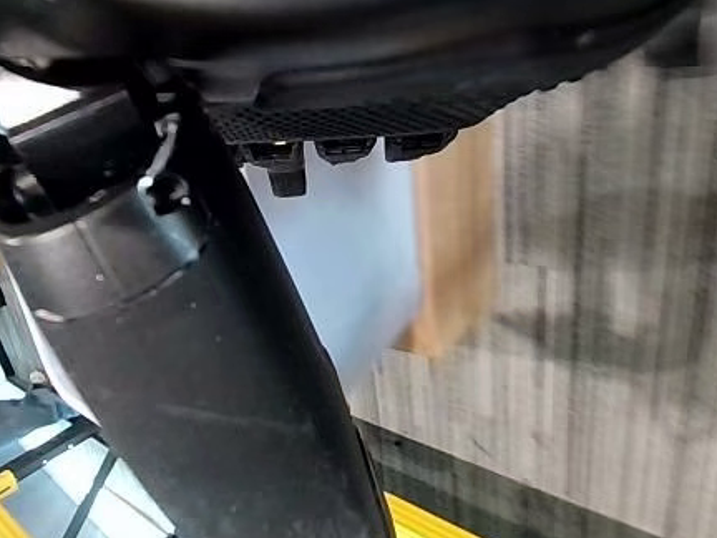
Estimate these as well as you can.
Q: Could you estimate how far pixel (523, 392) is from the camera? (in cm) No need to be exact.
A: 80 cm
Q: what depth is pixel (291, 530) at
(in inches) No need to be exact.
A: 4 in
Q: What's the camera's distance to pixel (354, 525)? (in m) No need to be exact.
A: 0.10 m
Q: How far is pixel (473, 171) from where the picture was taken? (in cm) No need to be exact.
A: 69 cm
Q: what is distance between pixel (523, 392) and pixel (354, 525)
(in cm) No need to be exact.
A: 76 cm
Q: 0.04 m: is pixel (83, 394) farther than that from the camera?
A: Yes
